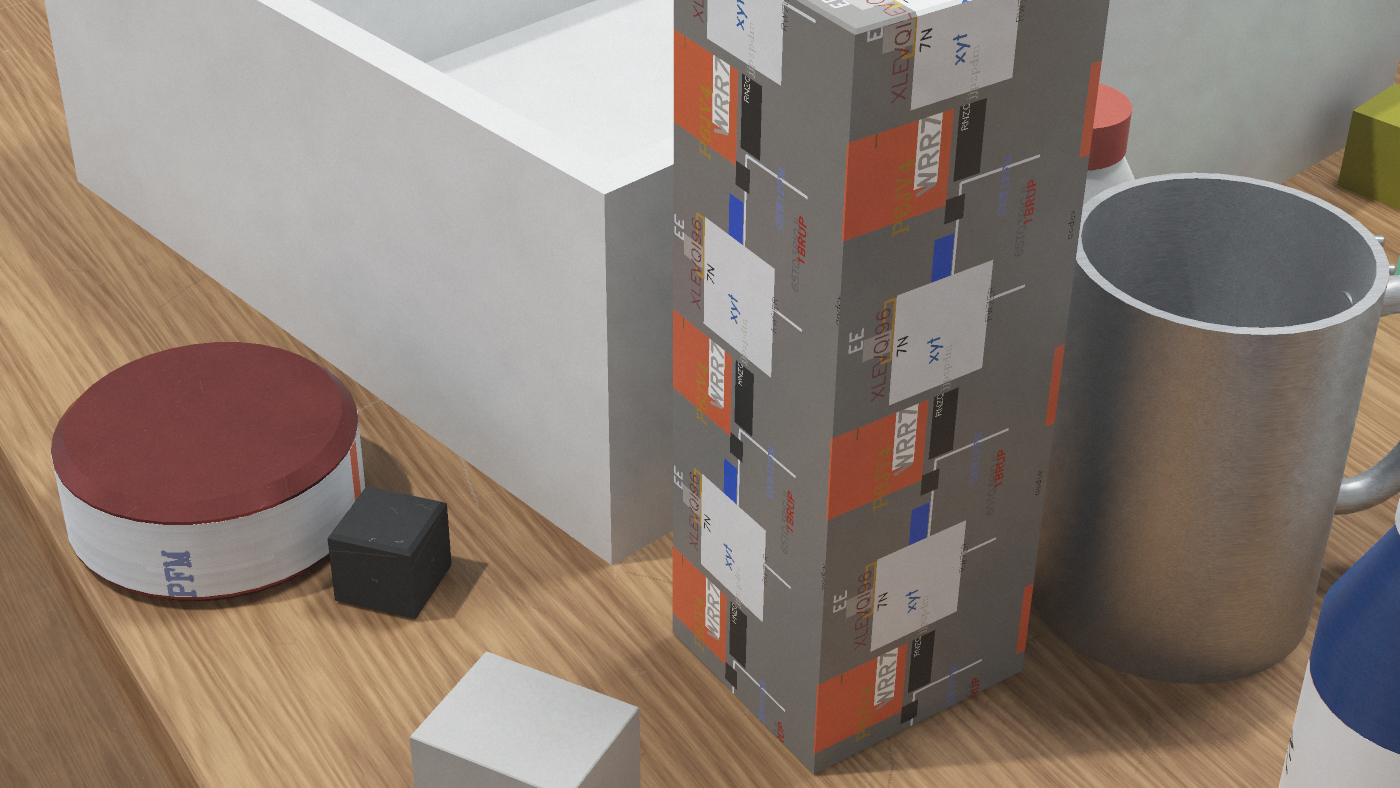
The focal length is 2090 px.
Pixel column 910, row 581 sits 50.6 cm from the camera.
Depth-wise, of pixel column 719, row 286 and the can at column 208, row 470, the nearer is pixel column 719, row 286.
The range offset of pixel column 236, row 166 beyond the block at column 390, row 552 is 11.0 cm.
distance from pixel column 254, row 585 to the can at column 208, row 470 is roughly 3.4 cm
Straight-line distance, the block at column 390, row 552 to pixel column 1313, row 357: 24.2 cm.
The additional distance from the camera to pixel column 254, row 585, beyond pixel column 1313, row 357, is 7.7 cm.
